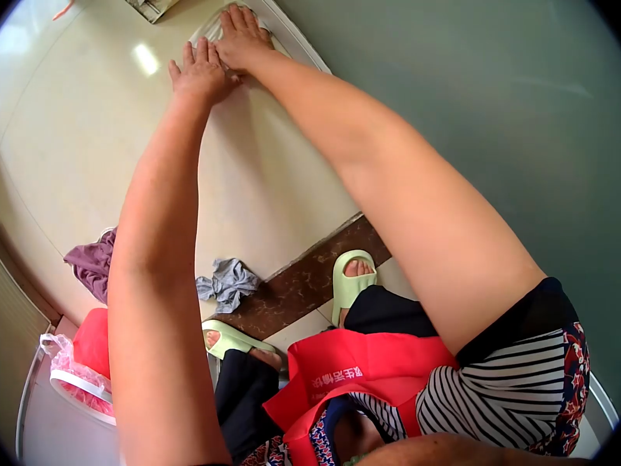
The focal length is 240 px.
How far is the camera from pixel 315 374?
0.456 m

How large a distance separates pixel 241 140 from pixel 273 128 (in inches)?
2.44

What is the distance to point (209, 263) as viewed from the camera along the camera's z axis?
492 mm

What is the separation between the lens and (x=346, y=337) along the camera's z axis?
1.381 ft

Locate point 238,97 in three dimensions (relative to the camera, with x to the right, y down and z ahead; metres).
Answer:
(-0.127, -0.240, 0.362)

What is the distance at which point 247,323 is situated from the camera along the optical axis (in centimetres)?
58.5

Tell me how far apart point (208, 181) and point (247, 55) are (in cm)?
24.4

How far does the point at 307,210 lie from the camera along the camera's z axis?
0.487m

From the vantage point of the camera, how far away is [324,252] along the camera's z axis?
0.544 m

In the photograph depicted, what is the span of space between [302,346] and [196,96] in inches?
19.04

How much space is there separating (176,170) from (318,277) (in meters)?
0.440

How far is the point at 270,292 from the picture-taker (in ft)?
1.840

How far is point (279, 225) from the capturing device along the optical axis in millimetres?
491

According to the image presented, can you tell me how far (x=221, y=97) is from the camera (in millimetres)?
278

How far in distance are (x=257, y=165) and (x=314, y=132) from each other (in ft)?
0.767

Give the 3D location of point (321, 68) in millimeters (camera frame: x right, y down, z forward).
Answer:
(17, -242, 291)

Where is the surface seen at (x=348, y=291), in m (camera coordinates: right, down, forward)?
(0.089, 0.136, 0.541)
